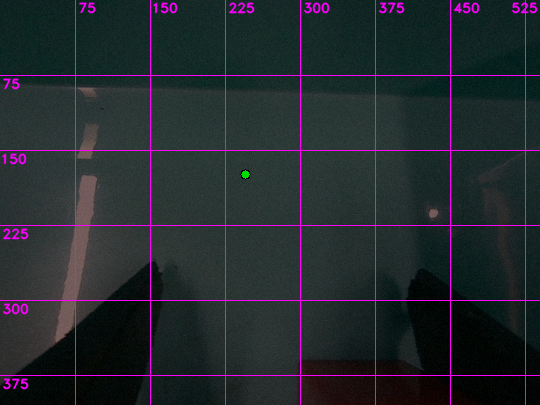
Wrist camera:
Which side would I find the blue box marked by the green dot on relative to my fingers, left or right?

That's left.

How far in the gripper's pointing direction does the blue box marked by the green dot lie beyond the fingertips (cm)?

That'd be 2.4 centimetres.

